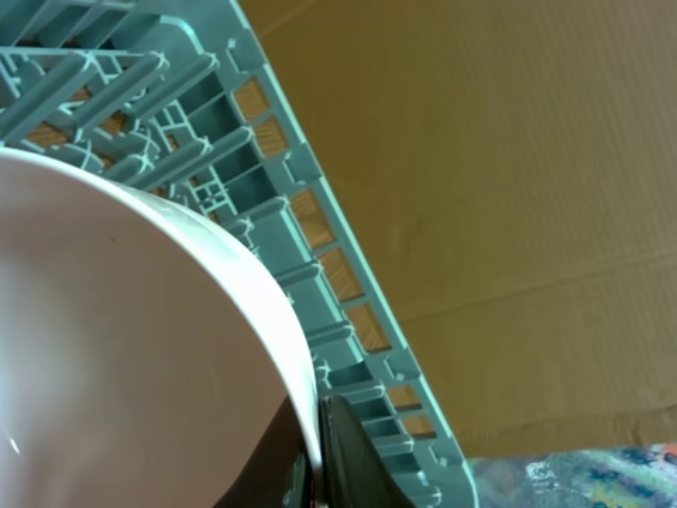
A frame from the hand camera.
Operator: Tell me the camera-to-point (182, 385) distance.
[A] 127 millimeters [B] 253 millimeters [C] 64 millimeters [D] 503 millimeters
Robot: A
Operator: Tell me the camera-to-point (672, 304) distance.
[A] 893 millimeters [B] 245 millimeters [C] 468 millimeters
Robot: C
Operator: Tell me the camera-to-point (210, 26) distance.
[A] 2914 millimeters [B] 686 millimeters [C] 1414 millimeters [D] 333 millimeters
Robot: D
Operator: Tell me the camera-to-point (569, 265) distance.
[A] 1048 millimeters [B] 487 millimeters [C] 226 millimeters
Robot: B
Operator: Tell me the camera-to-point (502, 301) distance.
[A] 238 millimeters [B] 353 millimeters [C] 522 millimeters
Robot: C
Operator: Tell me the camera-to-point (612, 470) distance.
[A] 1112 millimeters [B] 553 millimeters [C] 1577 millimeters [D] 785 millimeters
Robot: B
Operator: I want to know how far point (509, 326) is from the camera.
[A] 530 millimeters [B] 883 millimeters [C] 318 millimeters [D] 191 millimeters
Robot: A
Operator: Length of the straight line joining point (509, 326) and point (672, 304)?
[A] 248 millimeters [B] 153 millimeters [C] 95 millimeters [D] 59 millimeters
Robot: B
